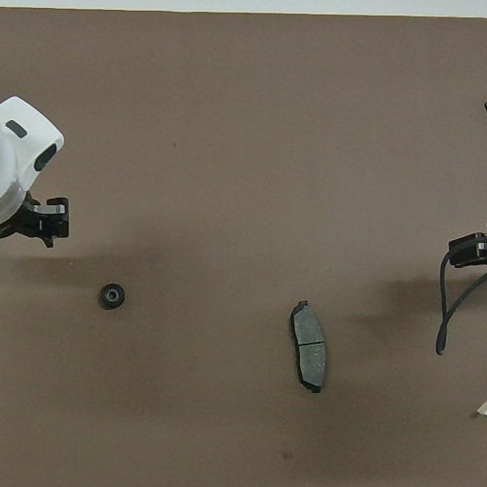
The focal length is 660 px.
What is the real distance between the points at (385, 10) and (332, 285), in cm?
40.1
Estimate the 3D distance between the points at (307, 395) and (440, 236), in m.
0.279
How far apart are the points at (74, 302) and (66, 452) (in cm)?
19.3
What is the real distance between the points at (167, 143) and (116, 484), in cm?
45.2
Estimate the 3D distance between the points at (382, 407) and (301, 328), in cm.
14.6
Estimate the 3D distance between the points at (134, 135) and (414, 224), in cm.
39.8
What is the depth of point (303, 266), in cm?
88.6
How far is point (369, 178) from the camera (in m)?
0.899
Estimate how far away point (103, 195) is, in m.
0.894
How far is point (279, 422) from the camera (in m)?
0.857
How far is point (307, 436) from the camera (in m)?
0.853
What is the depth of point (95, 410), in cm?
85.4
